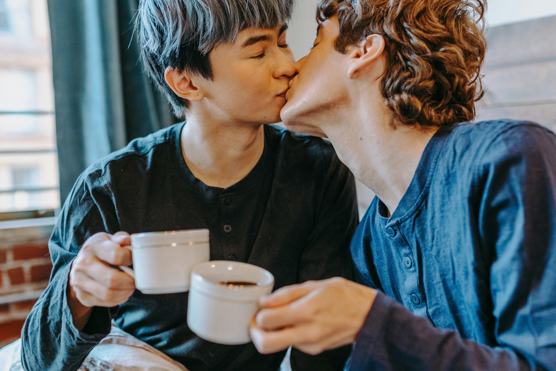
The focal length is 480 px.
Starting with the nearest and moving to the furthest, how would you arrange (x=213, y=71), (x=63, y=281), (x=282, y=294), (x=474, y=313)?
(x=282, y=294) → (x=474, y=313) → (x=63, y=281) → (x=213, y=71)

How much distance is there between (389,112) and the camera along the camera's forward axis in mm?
960

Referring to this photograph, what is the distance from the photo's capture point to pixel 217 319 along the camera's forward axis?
62cm

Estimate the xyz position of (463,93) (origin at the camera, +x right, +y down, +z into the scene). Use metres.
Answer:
(0.39, -0.19, 0.99)

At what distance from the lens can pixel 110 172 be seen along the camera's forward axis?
1.20 meters

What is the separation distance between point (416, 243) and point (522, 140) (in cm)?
29

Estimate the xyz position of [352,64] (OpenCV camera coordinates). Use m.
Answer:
(0.16, -0.25, 1.00)

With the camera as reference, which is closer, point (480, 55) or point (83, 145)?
point (480, 55)

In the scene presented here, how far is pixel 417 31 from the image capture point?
0.97 meters

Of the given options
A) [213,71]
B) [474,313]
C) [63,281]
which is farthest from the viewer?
[213,71]

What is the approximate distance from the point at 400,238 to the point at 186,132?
26.2 inches

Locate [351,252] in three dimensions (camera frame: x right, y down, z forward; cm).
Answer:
(19, 17, 121)

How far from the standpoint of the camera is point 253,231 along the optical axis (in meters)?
1.25

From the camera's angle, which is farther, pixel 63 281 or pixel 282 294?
pixel 63 281

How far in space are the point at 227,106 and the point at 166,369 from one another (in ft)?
2.13

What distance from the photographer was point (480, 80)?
107cm

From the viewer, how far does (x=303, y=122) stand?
112 cm

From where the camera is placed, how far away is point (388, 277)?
1.05m

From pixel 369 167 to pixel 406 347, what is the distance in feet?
1.49

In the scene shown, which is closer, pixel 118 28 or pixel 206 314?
pixel 206 314

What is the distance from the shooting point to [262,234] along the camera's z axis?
1.23 m

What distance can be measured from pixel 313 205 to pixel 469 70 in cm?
51

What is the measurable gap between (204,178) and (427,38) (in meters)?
0.64
